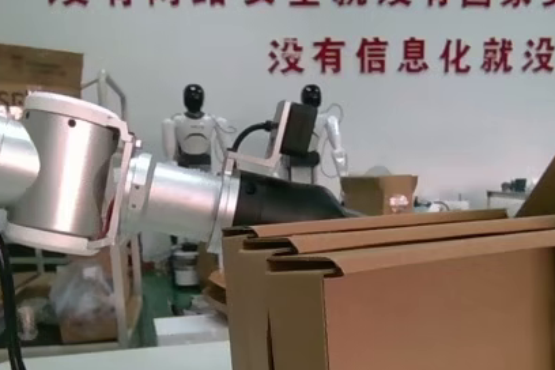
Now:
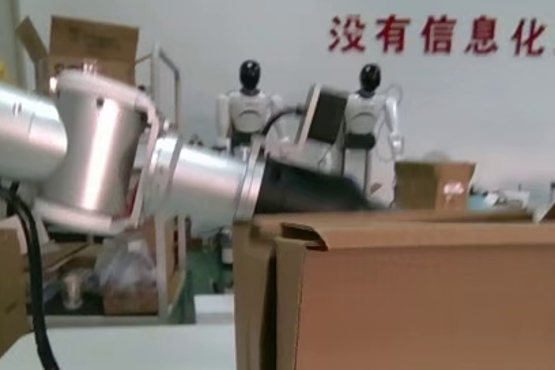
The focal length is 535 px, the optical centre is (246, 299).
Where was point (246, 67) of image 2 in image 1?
[190, 90]
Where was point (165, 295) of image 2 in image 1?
[124, 320]
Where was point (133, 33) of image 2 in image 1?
[78, 59]
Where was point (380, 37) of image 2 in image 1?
[317, 59]
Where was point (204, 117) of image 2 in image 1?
[151, 141]
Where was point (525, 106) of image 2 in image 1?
[458, 120]
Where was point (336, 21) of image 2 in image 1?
[274, 44]
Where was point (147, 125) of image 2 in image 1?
[120, 144]
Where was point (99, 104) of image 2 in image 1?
[71, 123]
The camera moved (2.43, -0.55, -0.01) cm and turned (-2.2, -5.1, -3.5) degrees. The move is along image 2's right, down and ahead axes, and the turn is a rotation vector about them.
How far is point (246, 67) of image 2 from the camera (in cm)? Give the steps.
Same point in image 1: (190, 90)
Lens distortion: small
With the camera's turn undone = (190, 90) rotated by (2.2, 5.1, 3.5) degrees = (251, 65)
Disparity in x = 251 - 246 = 5 px, too small to triangulate
Estimated depth ≈ 360.7 cm
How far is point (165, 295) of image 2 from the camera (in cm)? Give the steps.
Same point in image 1: (124, 320)
Lens distortion: small
With the camera's turn undone = (124, 320) rotated by (2.2, 5.1, 3.5) degrees = (173, 293)
Disparity in x = 173 - 165 = 8 px, too small to triangulate
Estimated depth ≈ 186.2 cm
